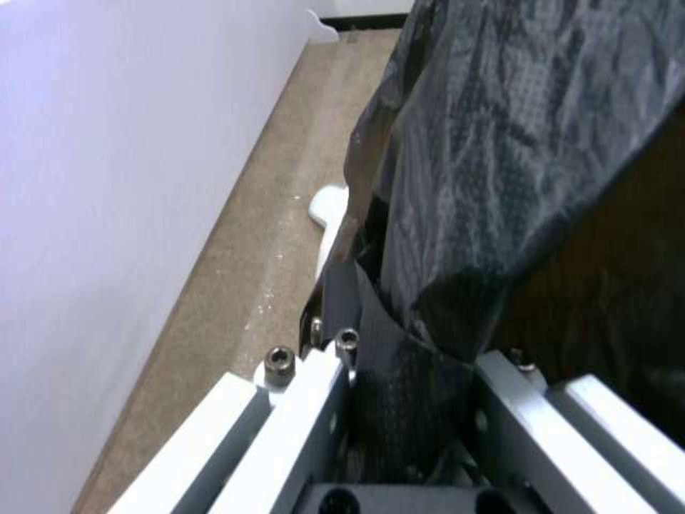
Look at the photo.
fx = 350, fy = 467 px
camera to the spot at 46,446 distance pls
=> Somewhere near 40.9 cm.
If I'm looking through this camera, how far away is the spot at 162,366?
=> It's about 58.5 cm away.
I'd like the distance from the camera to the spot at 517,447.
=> Roughly 7.3 cm from the viewpoint.
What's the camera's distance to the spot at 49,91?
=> Its depth is about 41.0 cm.
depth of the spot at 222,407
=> Close to 7.8 cm.
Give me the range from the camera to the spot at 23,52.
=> Roughly 38.2 cm.
